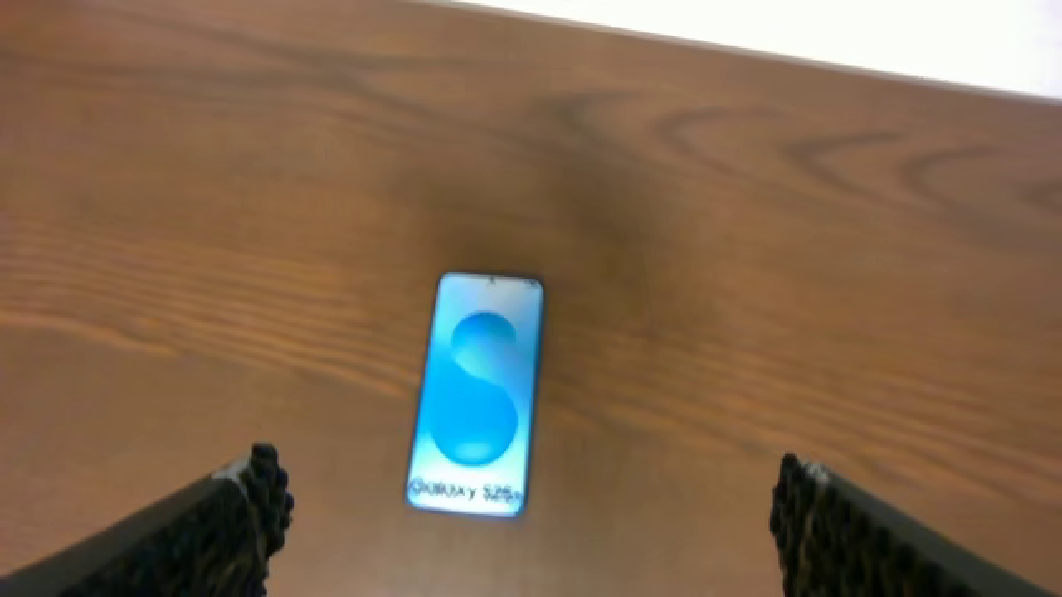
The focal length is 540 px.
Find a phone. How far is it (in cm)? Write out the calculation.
Location: (467, 480)
Endpoints: (464, 513), (486, 275)
Size in the image = sqrt((486 - 464)**2 + (513 - 275)**2) = 239 px
Real size ~ 15.6 cm
Distance = focal length * real size / size in the image = 540 * 15.6 / 239 = 35.2 cm
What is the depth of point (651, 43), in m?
0.470
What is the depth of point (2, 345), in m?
0.358
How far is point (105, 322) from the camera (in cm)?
36.6
